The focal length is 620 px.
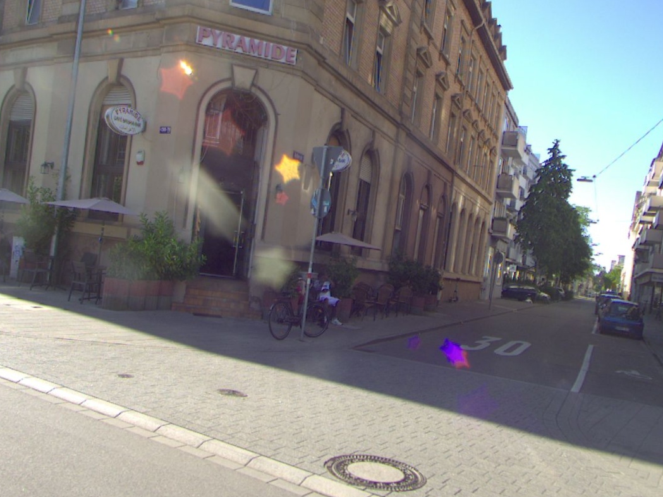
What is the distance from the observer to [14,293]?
13307 millimetres

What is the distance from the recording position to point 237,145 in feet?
53.4

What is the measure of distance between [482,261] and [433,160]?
14481 mm

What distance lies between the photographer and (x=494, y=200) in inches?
1597

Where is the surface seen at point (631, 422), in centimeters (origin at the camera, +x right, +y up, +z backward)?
(404, -225, -824)

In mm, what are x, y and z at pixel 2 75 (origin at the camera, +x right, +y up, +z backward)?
(-9364, 4732, -18215)

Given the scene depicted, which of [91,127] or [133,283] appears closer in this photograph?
[133,283]

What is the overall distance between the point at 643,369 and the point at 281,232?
964cm

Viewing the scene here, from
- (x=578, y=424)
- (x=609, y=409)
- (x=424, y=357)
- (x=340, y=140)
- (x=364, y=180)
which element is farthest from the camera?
(x=364, y=180)

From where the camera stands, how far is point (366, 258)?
20.1m

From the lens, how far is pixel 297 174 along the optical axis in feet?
49.6

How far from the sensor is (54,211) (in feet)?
52.5

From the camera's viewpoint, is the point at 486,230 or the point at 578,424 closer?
the point at 578,424

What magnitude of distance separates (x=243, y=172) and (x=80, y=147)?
4.09 meters

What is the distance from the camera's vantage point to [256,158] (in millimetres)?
15841

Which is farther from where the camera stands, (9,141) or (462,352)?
(9,141)

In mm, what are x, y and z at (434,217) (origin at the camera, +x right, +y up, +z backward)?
(4541, 1281, -27325)

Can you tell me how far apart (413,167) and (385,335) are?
377 inches

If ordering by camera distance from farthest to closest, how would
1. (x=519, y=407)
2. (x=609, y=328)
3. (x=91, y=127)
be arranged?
(x=609, y=328) > (x=91, y=127) > (x=519, y=407)

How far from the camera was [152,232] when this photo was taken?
45.7 feet

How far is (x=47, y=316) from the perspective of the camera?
10.8 meters

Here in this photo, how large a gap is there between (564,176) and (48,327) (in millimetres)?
56291

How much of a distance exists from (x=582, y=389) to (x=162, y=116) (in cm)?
1037
